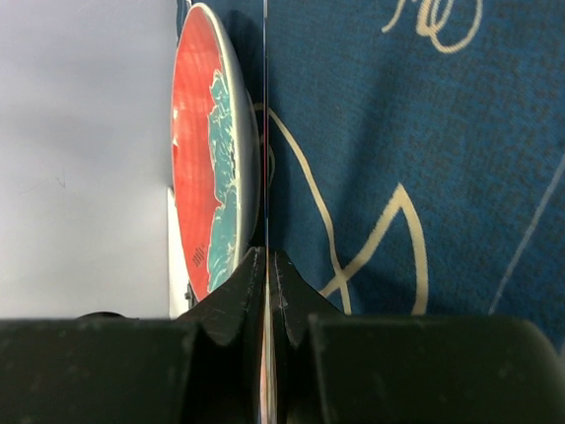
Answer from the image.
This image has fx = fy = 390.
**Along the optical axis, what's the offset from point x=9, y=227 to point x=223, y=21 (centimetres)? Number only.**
-26.7

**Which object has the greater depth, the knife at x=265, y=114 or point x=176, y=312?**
point x=176, y=312

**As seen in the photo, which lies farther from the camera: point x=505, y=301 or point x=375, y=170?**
point x=375, y=170

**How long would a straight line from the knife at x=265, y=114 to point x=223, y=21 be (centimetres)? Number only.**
10.7

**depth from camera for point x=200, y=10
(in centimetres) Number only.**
23.7

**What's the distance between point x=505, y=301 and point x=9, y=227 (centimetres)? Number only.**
62.9

